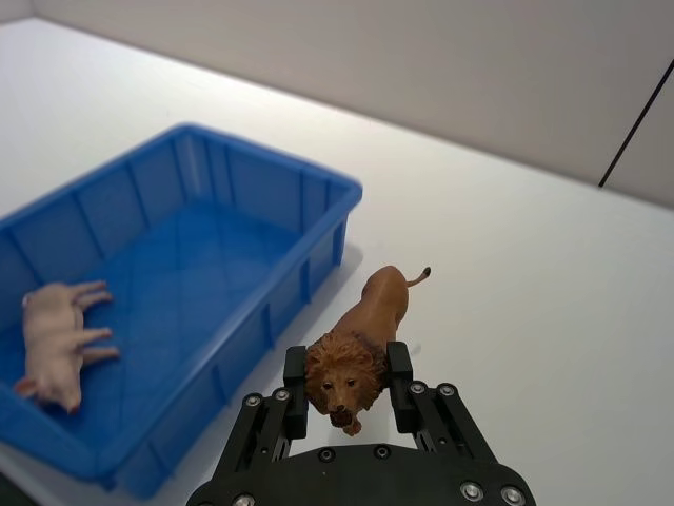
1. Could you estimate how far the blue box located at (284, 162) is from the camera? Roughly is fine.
Approximately 33 centimeters.
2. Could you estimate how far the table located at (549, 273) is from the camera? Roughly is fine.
Approximately 36 centimeters.
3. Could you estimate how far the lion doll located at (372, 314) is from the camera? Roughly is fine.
Approximately 18 centimeters.
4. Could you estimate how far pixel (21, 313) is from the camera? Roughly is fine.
Approximately 28 centimeters.
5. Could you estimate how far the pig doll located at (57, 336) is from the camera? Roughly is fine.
Approximately 24 centimeters.
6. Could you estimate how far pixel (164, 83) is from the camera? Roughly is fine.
Approximately 58 centimeters.
